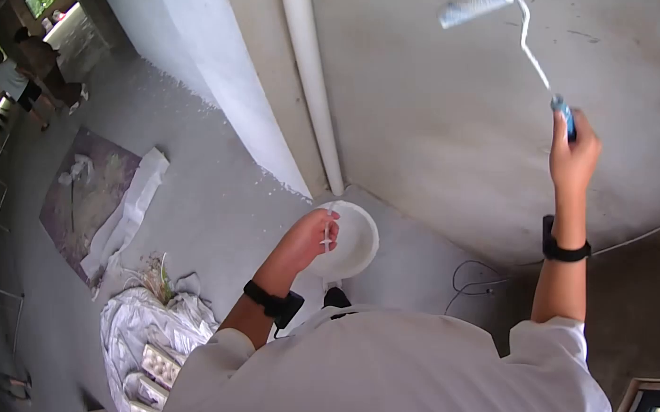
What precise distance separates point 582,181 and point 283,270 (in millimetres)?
464

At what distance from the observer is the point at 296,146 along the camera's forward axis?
118.9 cm

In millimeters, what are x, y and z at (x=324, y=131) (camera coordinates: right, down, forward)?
(-27, -297, 1141)

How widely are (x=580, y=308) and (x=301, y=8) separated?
87.6 cm

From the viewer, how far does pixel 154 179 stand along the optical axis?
1687 mm

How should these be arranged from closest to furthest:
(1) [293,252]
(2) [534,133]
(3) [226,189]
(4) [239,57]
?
(1) [293,252] < (2) [534,133] < (4) [239,57] < (3) [226,189]

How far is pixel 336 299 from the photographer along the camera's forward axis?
1341mm

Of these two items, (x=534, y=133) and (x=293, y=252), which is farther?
(x=534, y=133)

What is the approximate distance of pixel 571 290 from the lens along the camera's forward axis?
0.32 meters

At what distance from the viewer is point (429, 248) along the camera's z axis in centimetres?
152.5

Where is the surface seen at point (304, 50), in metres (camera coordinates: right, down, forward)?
(-0.084, -0.440, 0.741)

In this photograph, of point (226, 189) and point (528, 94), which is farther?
point (226, 189)

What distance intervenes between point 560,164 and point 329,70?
2.461 ft

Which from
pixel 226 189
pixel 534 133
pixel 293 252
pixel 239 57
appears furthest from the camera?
pixel 226 189

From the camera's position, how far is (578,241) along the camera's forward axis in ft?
1.02

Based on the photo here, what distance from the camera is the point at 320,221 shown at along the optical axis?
0.48 metres

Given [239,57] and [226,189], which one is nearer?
[239,57]

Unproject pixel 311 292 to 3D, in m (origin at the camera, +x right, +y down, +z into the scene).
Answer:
(-0.091, 0.398, 1.303)

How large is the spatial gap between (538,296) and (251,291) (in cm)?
46.1

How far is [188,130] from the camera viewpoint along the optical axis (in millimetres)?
1916

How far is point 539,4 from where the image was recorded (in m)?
0.31

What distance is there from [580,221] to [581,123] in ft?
0.48

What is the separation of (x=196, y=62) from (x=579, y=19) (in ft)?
4.01
